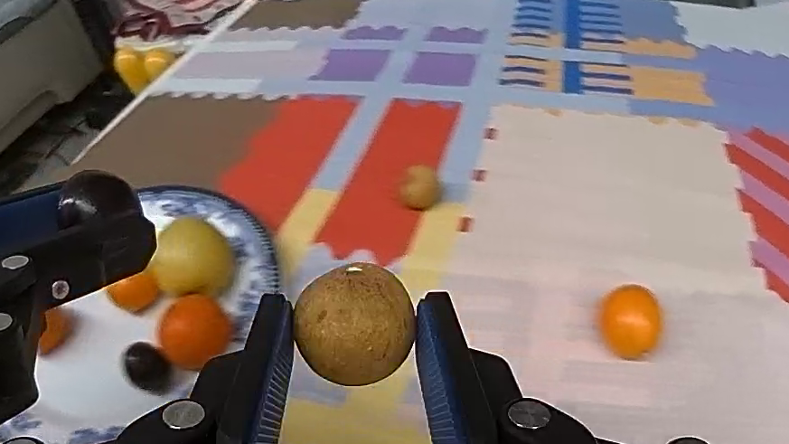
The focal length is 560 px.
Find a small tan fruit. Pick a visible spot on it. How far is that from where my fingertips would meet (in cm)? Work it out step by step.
Where the fingertips would meet: pixel (359, 314), depth ≈ 12.9 cm
Small tan fruit: pixel (352, 314), depth ≈ 11.2 cm
Forward = object depth - fingertip depth = 11.2 - 12.9 = -1.7 cm
Right of the fingertips ≈ -0.1 cm
Down from the fingertips ≈ -0.5 cm
Distance = √(forward² + right² + down²) = √((-1.7)² + (-0.1)² + (-0.5)²) = 1.8 cm
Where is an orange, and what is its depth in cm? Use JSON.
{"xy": [197, 326], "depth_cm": 25.9}
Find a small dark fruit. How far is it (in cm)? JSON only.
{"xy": [146, 367], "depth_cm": 25.6}
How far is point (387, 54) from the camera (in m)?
0.54
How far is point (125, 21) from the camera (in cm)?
143.3
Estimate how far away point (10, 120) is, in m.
1.74
